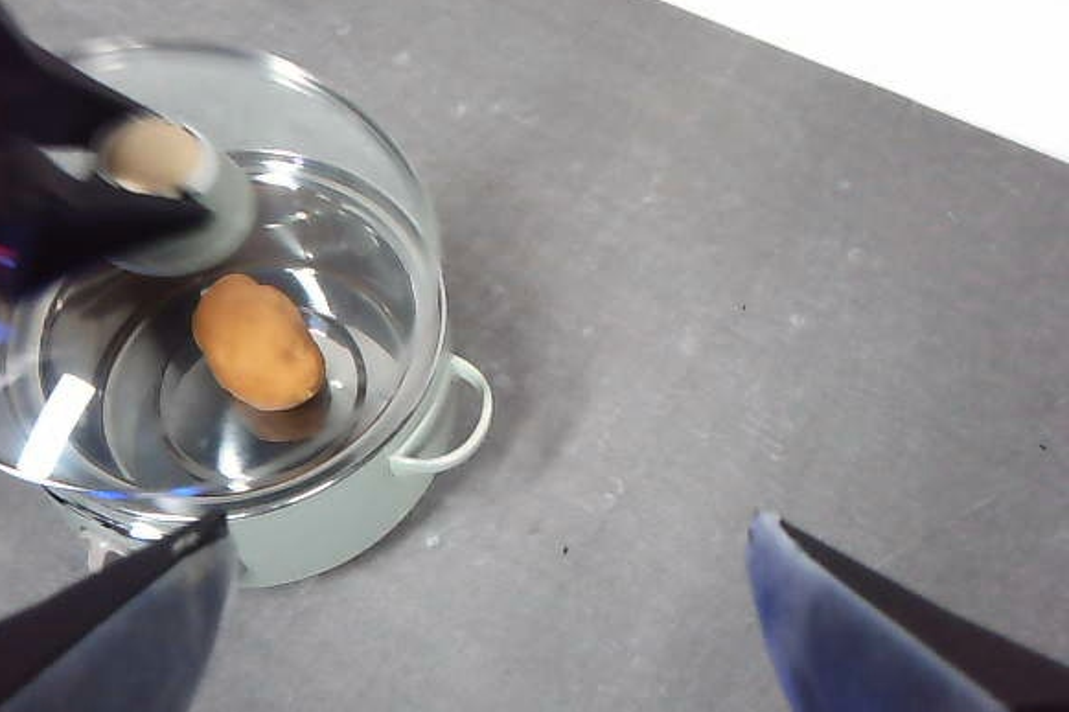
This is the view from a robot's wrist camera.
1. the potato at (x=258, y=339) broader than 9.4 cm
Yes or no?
no
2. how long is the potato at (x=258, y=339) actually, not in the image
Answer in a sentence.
The span of the potato at (x=258, y=339) along its longest direction is 9 cm.
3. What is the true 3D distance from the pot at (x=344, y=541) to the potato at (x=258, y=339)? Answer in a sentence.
From the pot at (x=344, y=541) to the potato at (x=258, y=339) it is 13 cm.
